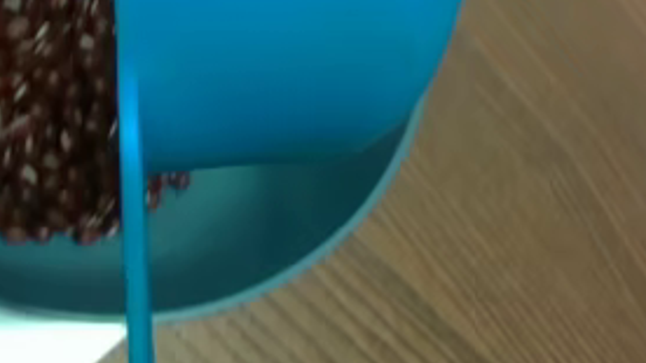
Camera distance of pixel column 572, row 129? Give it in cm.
37.7
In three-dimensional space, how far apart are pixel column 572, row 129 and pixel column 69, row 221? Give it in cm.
25.8
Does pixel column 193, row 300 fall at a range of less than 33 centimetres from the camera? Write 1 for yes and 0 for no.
1
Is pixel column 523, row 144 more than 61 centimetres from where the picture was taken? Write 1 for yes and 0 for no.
0
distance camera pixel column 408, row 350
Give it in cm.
30.5
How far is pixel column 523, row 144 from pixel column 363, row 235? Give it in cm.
9.7
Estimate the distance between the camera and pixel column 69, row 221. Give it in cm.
19.4
